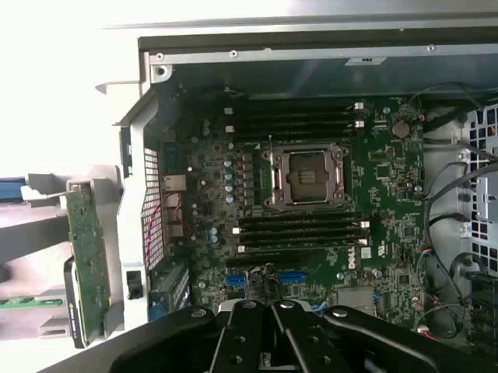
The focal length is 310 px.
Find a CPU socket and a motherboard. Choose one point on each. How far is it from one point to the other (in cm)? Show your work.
CPU socket: pixel (306, 171), depth ≈ 35.7 cm
Motherboard: pixel (292, 197), depth ≈ 35.8 cm
Gap in the image plane ≈ 3.5 cm
Depth gap = 35.8 − 35.7 = 0.1 cm
Distance = √(gap in the image plane² + depth gap²) = √(3.5² + 0.1²) = 3.5 cm
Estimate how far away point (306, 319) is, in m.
0.098
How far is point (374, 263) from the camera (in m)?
0.368
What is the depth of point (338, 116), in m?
0.355
